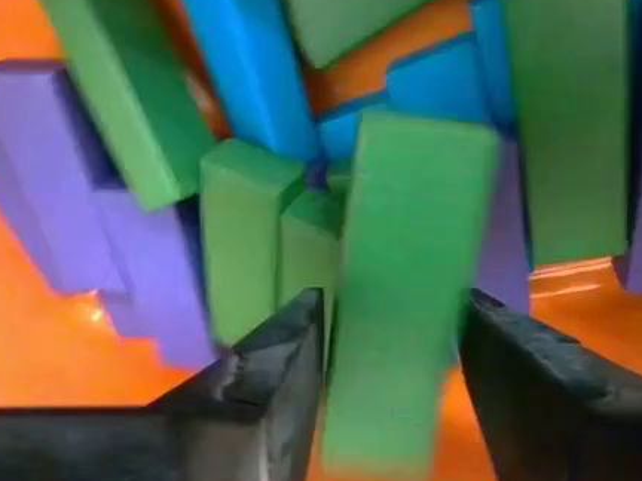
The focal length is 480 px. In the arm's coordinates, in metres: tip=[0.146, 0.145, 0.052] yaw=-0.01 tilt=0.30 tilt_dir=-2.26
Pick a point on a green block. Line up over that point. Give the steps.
Green block: at (406, 253)
Spot straight below the gripper: (394, 306)
Gap right in the image ≈ 0.002 m
Gap up in the image ≈ 0.019 m
Image right, in the arm's axes = (cos(yaw), sin(yaw)) = (cos(-0.01), sin(-0.01)) = (1.000, -0.010)
Image up, in the arm's axes = (-sin(yaw), cos(yaw)) = (0.010, 1.000)
Move = gap right × image right + gap up × image up = 0.002 × (1.000, -0.010) + 0.019 × (0.010, 1.000) = (0.002, 0.019) m
New position = tip + move = (0.146, 0.145) + (0.002, 0.019) = (0.148, 0.164) m
Length of the move = √(0.002² + 0.019²) = 0.019 m
Lined up already (within 0.02 m)? 0.019 < 0.02, so yes
